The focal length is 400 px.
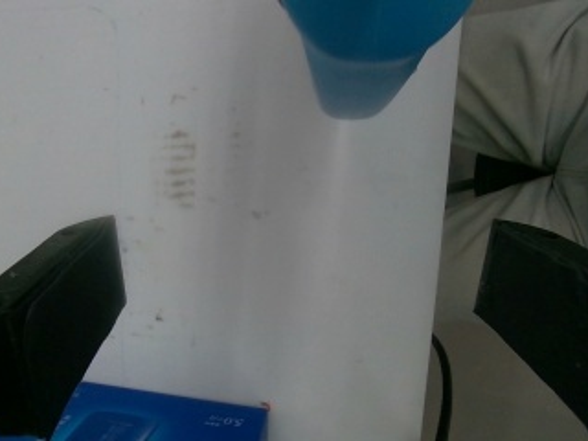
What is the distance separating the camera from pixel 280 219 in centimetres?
36.5

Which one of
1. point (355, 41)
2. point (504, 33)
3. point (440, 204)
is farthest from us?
point (504, 33)

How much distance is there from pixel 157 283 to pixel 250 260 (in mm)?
98

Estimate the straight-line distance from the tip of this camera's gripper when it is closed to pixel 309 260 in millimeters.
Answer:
255

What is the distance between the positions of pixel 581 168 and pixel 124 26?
19.38 inches

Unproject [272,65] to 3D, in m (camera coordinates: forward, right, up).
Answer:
(0.350, -0.019, 0.137)

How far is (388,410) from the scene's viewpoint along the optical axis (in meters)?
0.378

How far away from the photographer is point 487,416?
3.365 ft

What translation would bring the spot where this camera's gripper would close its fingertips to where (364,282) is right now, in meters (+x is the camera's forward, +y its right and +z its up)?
(0.252, 0.063, -0.048)

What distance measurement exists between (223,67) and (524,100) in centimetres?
33.0

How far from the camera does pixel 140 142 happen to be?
36.8cm

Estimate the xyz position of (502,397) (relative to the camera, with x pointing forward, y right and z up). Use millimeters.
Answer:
(1016, 507, -435)

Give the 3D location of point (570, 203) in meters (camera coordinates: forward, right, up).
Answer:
(0.465, 0.303, 0.019)

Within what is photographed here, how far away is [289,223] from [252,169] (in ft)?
0.193

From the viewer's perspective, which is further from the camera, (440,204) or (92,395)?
(92,395)

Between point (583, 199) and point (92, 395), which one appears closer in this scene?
point (92, 395)

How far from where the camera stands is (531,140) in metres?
0.477

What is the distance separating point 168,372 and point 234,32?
0.332m

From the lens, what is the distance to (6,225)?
0.390 m

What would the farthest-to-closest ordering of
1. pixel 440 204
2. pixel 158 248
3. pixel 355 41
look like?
pixel 158 248 → pixel 440 204 → pixel 355 41

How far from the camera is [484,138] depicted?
0.505m

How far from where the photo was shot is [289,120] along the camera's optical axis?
35.4 cm

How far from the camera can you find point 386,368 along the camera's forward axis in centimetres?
37.3

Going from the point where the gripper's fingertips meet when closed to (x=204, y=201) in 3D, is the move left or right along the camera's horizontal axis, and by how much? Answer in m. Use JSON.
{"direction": "left", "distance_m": 0.084}

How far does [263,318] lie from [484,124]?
1.115 feet

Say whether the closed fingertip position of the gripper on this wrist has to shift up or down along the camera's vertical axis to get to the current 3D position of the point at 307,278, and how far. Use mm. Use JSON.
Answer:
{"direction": "down", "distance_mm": 46}
